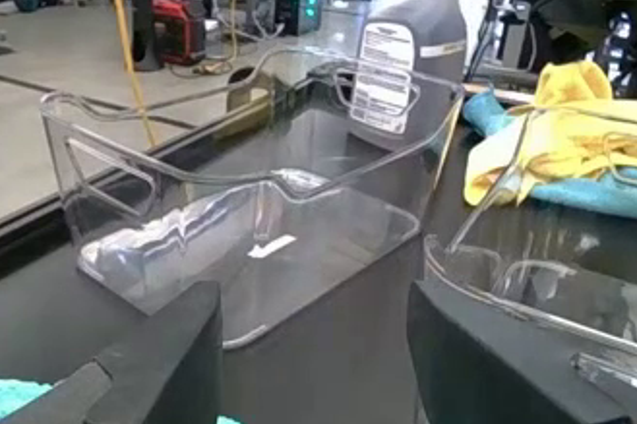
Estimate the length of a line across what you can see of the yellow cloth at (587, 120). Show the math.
Actual size ≈ 9.3 cm
Endpoints: (575, 63), (598, 171)
Size in pixels = √((598 - 575)² + (171 - 63)²) = 110 px
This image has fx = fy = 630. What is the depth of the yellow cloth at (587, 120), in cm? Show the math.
Depth = focal length × actual size / size in pixels = 630 × 9.3 / 110 = 53.3 cm
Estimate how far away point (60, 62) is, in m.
4.220
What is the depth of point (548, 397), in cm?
6.5
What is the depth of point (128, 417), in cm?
6.2
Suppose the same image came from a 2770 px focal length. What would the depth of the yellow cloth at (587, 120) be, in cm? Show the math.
Depth = focal length × actual size / size in pixels = 2770 × 9.3 / 110 = 234.2 cm
